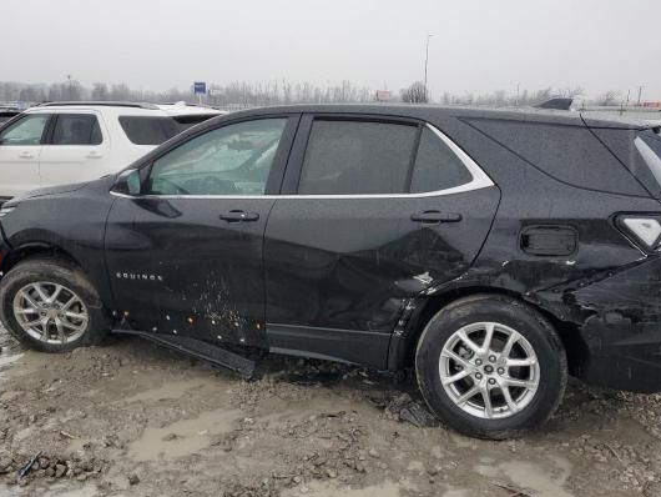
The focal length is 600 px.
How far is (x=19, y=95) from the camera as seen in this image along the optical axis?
7522 centimetres

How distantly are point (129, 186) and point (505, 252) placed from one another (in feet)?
7.92

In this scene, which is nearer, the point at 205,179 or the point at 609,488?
the point at 609,488

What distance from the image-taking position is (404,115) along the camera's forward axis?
3.35 metres

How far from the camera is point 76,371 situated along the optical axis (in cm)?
401

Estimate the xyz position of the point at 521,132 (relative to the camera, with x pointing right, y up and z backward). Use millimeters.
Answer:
(1018, 613, -3152)

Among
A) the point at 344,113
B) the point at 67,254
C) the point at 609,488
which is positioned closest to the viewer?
the point at 609,488

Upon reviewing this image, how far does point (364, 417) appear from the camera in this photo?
3.45 meters

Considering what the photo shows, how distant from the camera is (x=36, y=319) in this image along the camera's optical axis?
430 cm

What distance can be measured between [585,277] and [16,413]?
324cm

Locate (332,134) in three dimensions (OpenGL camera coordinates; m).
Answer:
(0.01, 0.67, -3.50)

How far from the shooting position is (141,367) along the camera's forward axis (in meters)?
4.12

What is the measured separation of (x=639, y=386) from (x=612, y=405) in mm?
652

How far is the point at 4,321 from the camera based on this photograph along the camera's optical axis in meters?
4.31

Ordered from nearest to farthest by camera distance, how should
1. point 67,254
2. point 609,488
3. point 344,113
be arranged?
1. point 609,488
2. point 344,113
3. point 67,254

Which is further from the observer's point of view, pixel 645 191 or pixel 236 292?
pixel 236 292

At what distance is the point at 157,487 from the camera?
2.84 meters

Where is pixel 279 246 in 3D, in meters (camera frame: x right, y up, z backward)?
(-0.29, 0.01, -3.43)

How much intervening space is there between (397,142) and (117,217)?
1.88 metres

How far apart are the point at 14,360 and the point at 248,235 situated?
2.07 meters

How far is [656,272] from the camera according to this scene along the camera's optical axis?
112 inches

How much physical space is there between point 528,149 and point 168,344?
2.52 m

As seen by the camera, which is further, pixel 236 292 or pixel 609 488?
pixel 236 292
